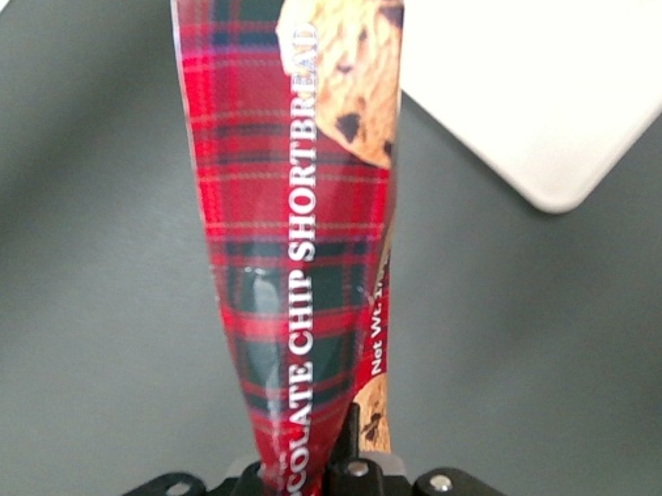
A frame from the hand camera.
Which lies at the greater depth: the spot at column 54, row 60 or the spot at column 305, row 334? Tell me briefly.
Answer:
The spot at column 54, row 60 is more distant.
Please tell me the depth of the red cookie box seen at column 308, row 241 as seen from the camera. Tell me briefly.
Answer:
Somewhere near 0.08 m.
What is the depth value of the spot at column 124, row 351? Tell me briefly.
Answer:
The camera is 0.51 m from the spot at column 124, row 351.
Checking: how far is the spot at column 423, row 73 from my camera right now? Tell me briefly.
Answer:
0.46 m.
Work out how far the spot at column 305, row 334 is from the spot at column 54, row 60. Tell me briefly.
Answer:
Approximately 0.50 m.
